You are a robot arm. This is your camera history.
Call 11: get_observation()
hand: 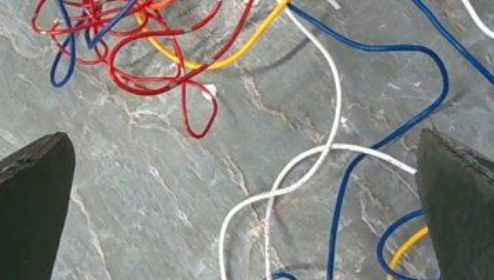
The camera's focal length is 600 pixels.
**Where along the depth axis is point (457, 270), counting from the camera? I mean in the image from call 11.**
12.5 centimetres

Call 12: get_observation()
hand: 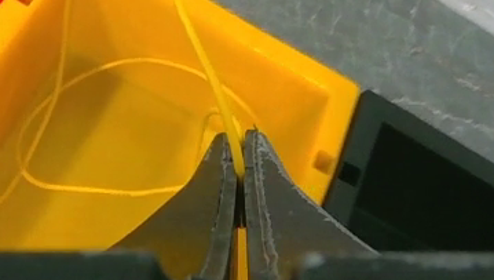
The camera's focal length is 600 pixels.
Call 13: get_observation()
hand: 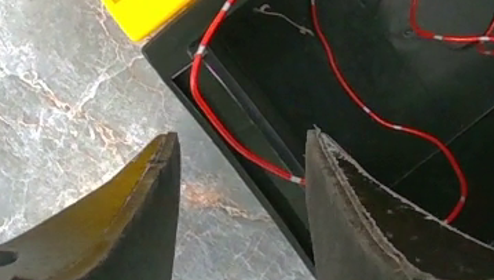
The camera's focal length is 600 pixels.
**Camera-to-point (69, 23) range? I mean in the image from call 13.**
24.0 centimetres

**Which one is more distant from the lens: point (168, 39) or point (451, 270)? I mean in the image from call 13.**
Point (168, 39)

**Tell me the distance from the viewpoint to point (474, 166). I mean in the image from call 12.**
22.4 centimetres

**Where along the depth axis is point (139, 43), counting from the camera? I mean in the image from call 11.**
24.8 centimetres

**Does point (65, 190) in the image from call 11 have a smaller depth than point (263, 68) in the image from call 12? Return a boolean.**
True

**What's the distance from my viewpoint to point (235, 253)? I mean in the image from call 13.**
26.1 centimetres

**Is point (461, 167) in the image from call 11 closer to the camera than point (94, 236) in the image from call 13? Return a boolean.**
False

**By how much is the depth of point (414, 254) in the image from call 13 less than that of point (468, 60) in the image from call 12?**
26.8 centimetres

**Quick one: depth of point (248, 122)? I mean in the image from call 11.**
23.4 centimetres

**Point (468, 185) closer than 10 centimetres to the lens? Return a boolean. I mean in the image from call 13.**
False

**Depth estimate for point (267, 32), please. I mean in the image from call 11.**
22.9 centimetres

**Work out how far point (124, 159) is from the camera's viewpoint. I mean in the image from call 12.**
25.8 centimetres

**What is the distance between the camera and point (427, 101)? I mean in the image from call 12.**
32.4 centimetres

